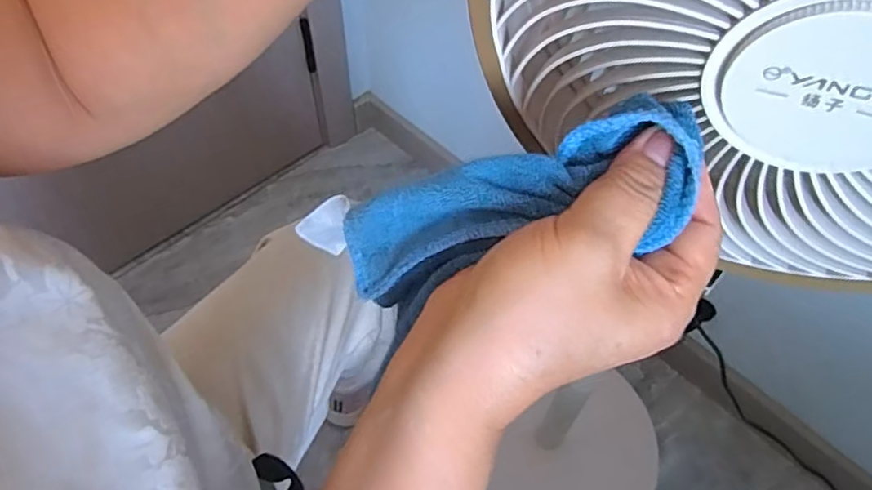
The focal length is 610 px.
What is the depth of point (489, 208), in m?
0.210
